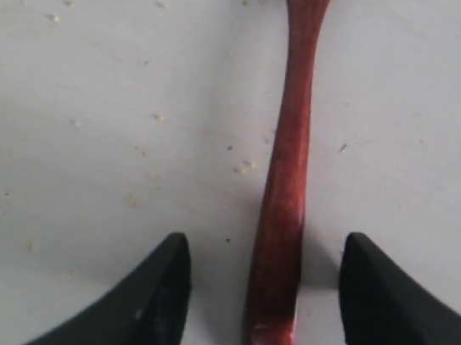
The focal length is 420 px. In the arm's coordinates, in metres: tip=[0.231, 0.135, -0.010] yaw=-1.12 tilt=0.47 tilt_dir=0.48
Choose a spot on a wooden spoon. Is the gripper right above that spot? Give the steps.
Wooden spoon: at (276, 264)
Going straight down, the gripper lands at: (268, 265)
Error right in the picture ≈ 0.003 m
Error up in the picture ≈ 0.001 m
Picture right, in the arm's axes = (cos(yaw), sin(yaw)) = (cos(-1.12), sin(-1.12)) = (0.436, -0.900)
Picture up, in the arm's axes = (-sin(yaw), cos(yaw)) = (0.900, 0.436)
Move = error right · picture right + error up · picture up = 0.003 · (0.436, -0.900) + 0.001 · (0.900, 0.436) = (0.002, -0.002) m
Goal = tip + move = (0.231, 0.135) + (0.002, -0.002) = (0.233, 0.133) m
Length of the move = √(0.002² + (-0.002)²) = 0.003 m
Lined up (within 0.02 m)? 0.003 < 0.02, so yes
